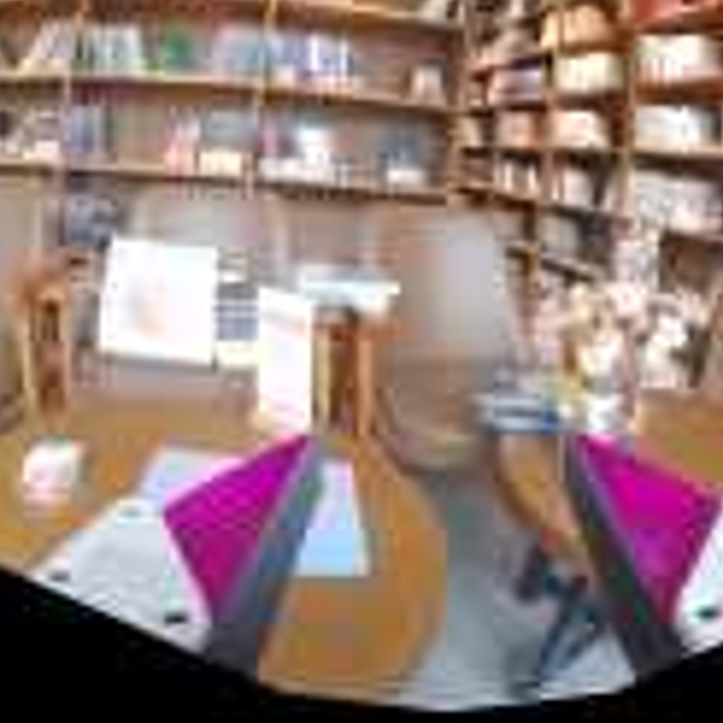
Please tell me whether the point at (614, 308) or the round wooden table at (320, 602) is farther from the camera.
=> point at (614, 308)
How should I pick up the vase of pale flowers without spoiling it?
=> Hold the vase steadily by its body and keep it upright so the flowers aren't crushed.
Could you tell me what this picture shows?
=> A gripper with pink ridged fingers reaches over a round wooden table in a room with beige chairs, flowers and shelves full of books.
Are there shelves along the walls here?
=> Yes, there are.
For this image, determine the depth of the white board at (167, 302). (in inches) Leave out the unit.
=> 46.0
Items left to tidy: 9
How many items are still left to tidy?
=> 9 items
